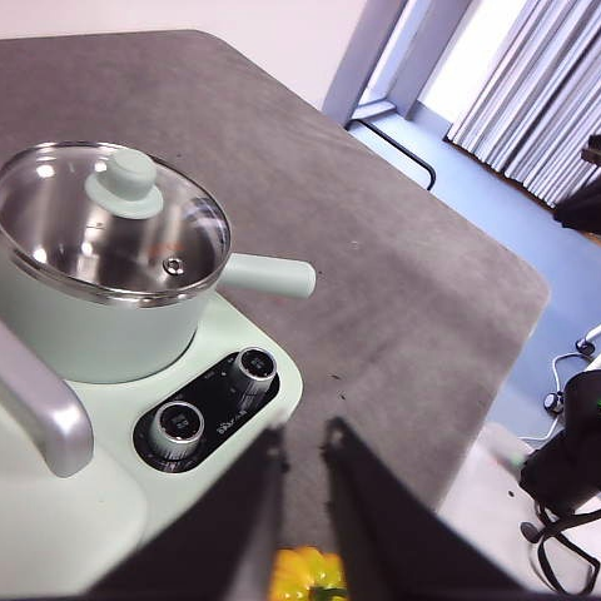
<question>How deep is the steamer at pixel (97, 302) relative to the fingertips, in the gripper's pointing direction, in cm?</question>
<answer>around 21.1 centimetres</answer>
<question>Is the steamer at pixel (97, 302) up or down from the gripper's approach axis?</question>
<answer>down</answer>
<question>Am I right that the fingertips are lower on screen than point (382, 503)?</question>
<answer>no</answer>
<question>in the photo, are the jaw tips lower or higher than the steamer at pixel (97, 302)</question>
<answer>lower</answer>
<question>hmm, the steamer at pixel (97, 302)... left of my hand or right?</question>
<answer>left</answer>
